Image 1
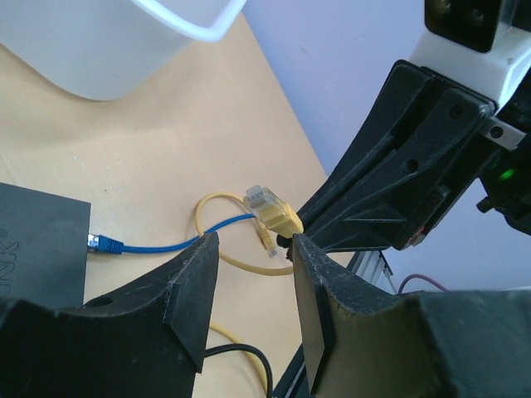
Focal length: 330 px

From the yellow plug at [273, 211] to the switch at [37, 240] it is 17.9 cm.
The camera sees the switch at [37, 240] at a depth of 21.9 cm.
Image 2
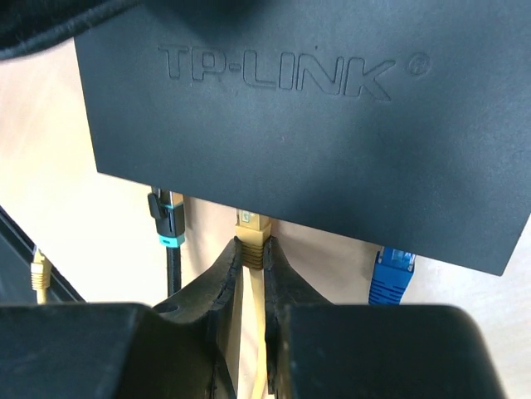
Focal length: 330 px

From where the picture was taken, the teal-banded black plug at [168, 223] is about 15.1 cm away.
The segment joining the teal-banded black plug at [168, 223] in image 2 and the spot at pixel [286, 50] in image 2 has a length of 9.4 cm.
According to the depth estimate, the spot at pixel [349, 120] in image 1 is 72.6 cm from the camera.
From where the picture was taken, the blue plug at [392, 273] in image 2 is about 12.0 cm away.
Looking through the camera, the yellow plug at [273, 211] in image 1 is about 14.0 cm away.
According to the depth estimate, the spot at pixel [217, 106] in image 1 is 50.1 cm from the camera.
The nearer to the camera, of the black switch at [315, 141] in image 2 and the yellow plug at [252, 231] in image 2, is the black switch.
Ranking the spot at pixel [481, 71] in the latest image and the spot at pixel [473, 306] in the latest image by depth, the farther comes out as the spot at pixel [473, 306] in the latest image.
